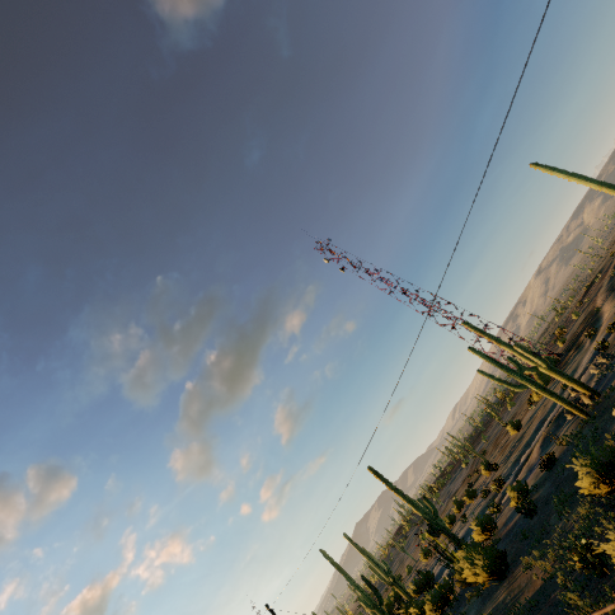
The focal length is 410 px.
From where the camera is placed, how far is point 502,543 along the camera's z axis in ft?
92.0

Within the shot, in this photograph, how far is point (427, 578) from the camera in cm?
4476

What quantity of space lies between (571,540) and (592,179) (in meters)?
18.1

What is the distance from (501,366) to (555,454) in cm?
717

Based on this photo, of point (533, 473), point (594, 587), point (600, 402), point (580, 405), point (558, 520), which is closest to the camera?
point (594, 587)

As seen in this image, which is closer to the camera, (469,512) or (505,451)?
(469,512)

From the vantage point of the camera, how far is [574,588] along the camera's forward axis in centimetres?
1476

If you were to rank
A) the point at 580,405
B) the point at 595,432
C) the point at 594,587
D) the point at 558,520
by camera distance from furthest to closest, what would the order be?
1. the point at 580,405
2. the point at 595,432
3. the point at 558,520
4. the point at 594,587

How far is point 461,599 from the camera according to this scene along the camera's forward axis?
1125 inches

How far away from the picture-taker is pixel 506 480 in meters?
46.5

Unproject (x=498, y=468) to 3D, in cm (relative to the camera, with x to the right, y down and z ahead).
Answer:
(2635, 2204, 5977)

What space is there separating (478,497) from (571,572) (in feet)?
155

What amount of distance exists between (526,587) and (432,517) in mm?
11971

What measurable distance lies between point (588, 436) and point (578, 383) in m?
5.61

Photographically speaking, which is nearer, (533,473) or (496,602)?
(496,602)

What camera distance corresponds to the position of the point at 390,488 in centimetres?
3274

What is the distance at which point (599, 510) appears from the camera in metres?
17.3

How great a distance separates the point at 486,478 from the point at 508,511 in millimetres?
39432

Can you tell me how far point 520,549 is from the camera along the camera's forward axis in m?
23.8

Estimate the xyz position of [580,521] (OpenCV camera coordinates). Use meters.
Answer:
(11.28, 8.82, 18.26)

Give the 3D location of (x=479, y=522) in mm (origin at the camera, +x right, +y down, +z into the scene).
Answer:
(12312, 15400, 31176)

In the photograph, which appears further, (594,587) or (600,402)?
(600,402)

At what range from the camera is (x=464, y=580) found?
27.6m
